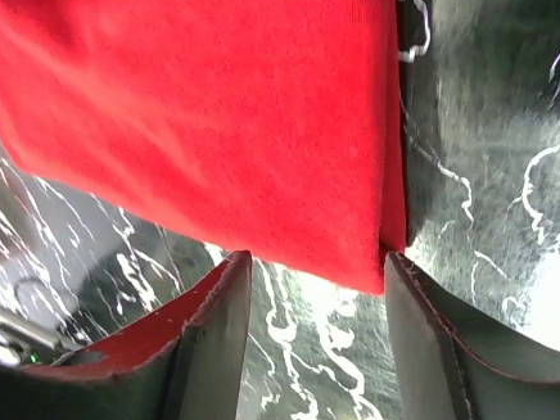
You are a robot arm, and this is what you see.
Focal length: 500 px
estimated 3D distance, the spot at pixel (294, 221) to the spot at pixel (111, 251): 0.21 metres
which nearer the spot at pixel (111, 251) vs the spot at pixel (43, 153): The spot at pixel (43, 153)
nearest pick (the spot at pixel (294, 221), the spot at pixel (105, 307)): The spot at pixel (294, 221)
